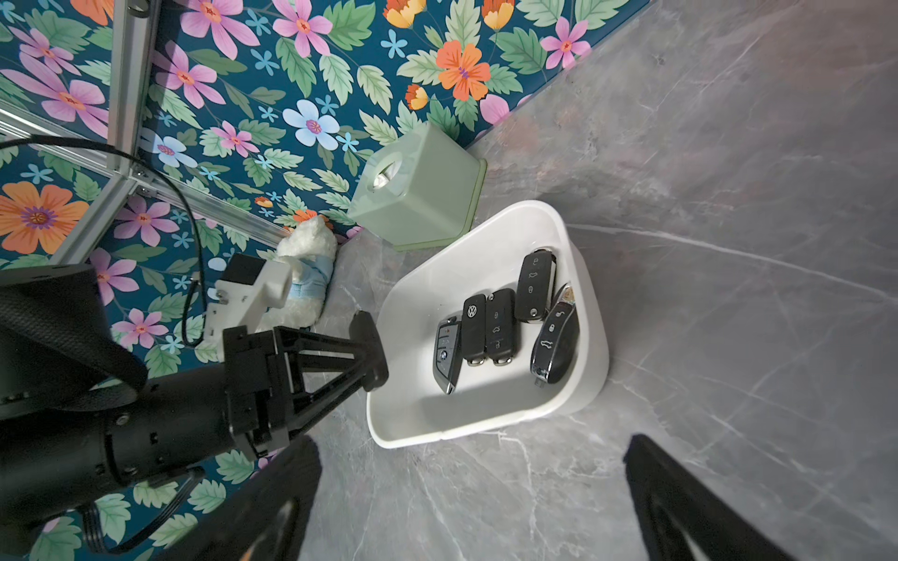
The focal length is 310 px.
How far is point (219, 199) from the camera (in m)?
0.70
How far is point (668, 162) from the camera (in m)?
0.26
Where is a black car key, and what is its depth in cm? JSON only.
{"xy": [538, 267], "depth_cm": 28.8}
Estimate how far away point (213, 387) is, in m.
0.18
